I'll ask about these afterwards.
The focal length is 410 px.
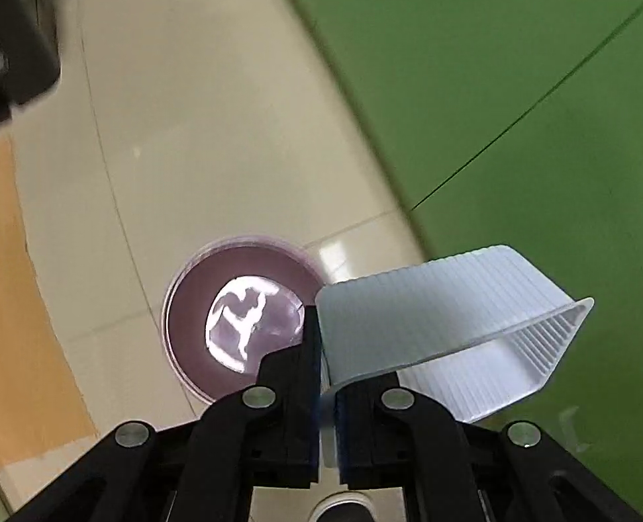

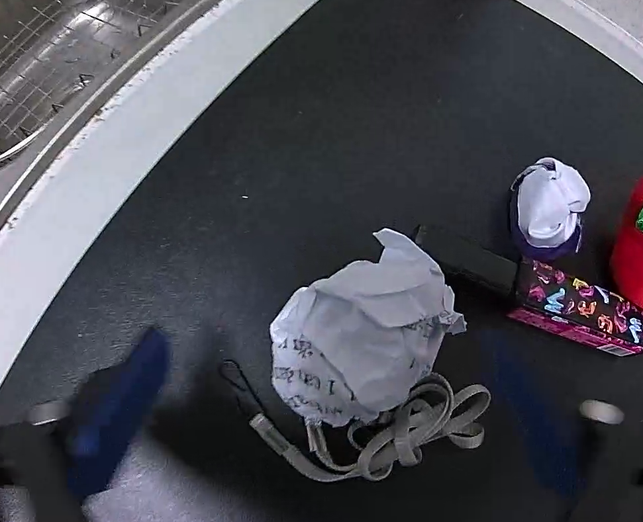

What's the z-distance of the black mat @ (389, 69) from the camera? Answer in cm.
around 20.3 cm
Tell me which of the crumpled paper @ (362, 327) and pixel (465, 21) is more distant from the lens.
pixel (465, 21)
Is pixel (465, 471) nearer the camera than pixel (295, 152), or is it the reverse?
pixel (465, 471)
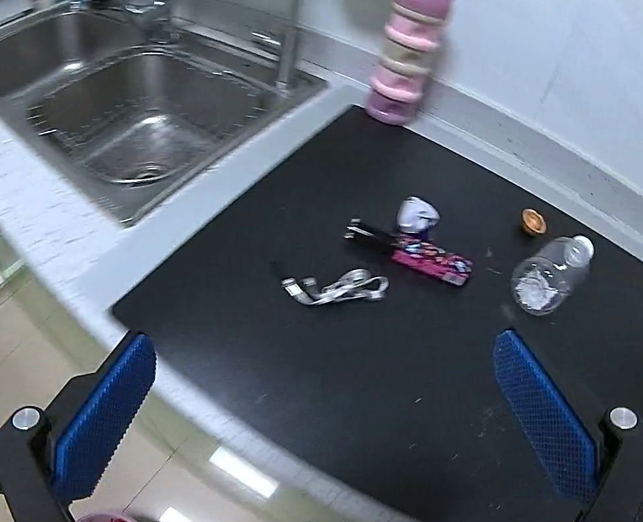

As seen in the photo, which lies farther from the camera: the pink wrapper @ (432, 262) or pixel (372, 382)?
the pink wrapper @ (432, 262)
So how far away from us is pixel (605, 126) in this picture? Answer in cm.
around 46.3 cm
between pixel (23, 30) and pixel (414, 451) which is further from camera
pixel (23, 30)
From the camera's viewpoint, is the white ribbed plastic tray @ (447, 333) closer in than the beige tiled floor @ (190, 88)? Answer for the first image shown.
yes
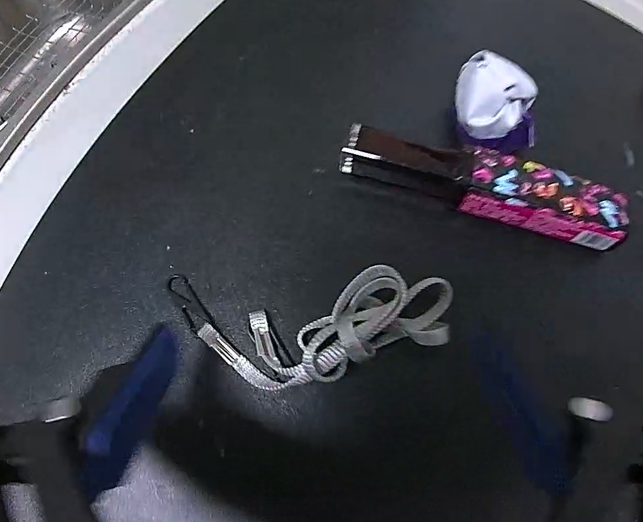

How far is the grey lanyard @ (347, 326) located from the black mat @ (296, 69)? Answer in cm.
around 13.1 cm
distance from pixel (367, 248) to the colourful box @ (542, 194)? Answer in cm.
around 7.1 cm
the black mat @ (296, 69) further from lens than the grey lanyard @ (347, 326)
yes
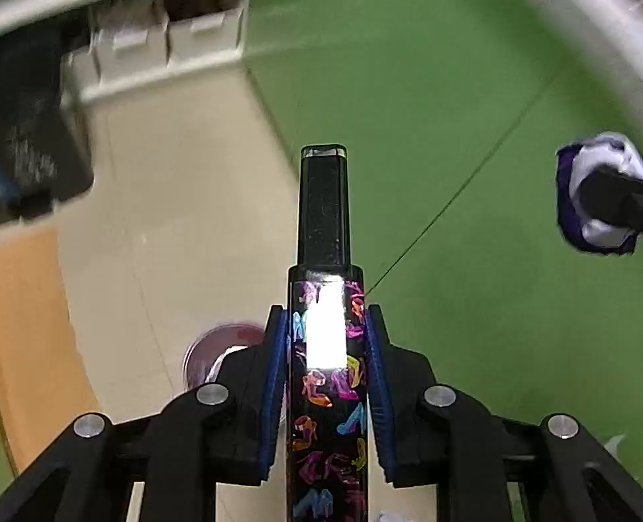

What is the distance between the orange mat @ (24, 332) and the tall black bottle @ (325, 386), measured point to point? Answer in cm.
around 101.3 cm
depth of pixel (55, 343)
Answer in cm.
around 80.6 cm
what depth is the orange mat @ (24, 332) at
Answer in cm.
around 79.3 cm
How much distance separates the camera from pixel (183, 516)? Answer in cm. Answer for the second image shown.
around 12.7 cm
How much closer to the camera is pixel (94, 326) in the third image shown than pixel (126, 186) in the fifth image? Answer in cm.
69.1 cm
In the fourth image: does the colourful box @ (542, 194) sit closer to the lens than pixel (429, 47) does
yes
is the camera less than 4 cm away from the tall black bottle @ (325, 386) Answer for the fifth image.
no
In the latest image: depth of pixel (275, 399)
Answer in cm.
around 8.4 cm
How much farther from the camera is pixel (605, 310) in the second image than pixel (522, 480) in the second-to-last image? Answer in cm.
2.1 cm
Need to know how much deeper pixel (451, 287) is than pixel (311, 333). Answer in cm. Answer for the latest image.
around 44.7 cm
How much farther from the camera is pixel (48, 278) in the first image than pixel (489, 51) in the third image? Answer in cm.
11.0 cm
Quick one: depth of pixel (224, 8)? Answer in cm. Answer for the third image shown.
around 65.1 cm
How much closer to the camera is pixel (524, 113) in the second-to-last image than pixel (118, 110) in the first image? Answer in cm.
52.1 cm
